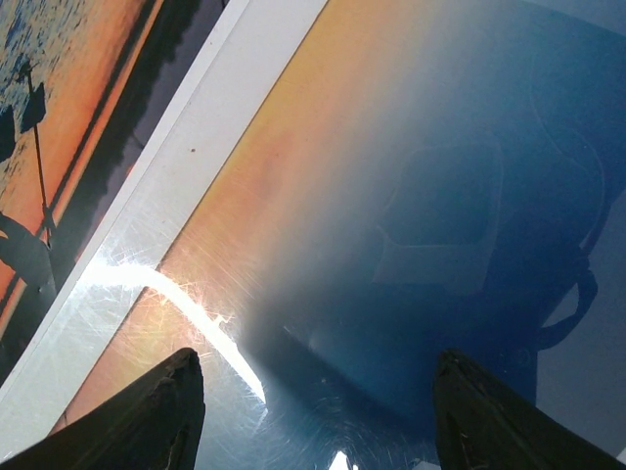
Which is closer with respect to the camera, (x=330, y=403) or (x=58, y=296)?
(x=330, y=403)

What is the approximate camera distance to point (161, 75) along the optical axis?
4.43 inches

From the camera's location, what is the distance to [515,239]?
0.09m

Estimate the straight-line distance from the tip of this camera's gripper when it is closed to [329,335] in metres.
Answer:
0.01

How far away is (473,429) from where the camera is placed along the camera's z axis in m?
0.07

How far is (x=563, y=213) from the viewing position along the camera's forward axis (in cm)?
8.8

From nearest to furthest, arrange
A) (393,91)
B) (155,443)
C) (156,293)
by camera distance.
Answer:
(155,443)
(393,91)
(156,293)

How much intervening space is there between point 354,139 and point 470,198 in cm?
3.2

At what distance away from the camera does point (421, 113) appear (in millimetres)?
94

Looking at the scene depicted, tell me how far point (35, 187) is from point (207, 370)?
8.5cm

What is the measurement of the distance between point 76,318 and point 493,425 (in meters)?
0.12

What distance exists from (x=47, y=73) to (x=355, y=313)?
0.407 feet

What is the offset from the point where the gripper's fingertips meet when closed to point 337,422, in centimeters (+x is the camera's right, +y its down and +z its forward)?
(0.5, 1.9, 0.9)

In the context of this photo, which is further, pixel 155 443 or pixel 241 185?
pixel 241 185

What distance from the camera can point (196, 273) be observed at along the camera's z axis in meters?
0.11

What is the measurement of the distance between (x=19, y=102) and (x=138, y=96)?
47mm

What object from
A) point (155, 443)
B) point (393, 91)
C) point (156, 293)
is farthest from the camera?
point (156, 293)

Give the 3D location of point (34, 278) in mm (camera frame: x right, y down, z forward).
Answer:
(-95, 16, 130)

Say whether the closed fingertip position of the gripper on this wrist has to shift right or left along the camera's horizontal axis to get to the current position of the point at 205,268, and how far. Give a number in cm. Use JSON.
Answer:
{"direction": "left", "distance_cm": 3.3}

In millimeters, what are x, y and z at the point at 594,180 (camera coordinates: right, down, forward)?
(64, -12, 86)

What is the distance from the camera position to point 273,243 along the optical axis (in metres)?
0.11

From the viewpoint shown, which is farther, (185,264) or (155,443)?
(185,264)

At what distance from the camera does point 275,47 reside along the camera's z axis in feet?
0.34

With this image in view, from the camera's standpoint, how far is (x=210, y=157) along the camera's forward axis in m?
0.11

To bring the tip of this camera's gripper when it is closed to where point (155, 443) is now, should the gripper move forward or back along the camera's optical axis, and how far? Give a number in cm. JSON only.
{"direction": "back", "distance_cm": 2.6}

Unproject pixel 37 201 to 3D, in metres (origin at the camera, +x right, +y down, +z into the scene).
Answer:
(-0.093, -0.011, 0.128)

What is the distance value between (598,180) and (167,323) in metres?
0.12
